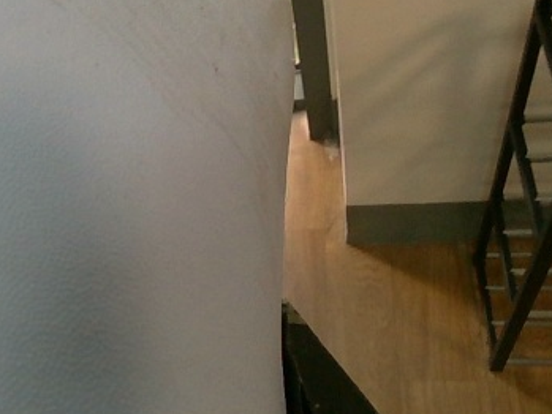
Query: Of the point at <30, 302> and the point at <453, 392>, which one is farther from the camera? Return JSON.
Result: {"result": "point at <453, 392>"}
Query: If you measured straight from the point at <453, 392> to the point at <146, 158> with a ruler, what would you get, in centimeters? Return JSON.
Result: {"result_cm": 80.6}
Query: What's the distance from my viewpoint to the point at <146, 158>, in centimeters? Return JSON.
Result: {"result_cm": 6.7}
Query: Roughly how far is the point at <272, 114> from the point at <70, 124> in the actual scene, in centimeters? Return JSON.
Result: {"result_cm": 3.0}
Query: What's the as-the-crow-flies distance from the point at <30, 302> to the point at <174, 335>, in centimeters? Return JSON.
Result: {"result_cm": 1.5}
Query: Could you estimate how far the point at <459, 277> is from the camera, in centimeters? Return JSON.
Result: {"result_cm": 88.2}
